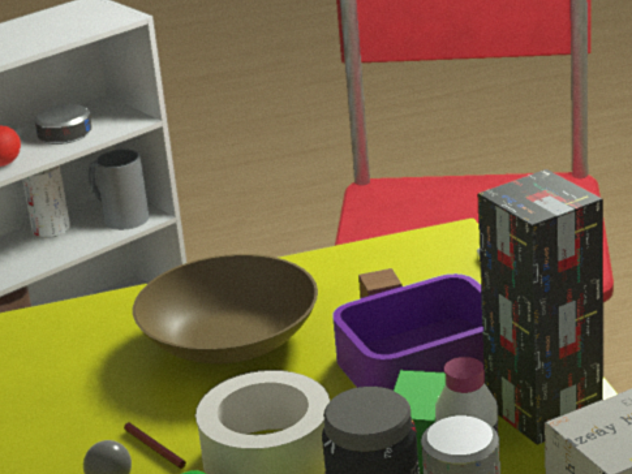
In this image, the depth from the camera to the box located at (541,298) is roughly 1.16 m.
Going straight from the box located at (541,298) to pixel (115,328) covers 0.47 m.
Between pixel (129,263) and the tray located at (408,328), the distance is 1.26 m.
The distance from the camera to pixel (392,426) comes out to 1.05 m.
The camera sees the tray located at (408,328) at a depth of 1.40 m.
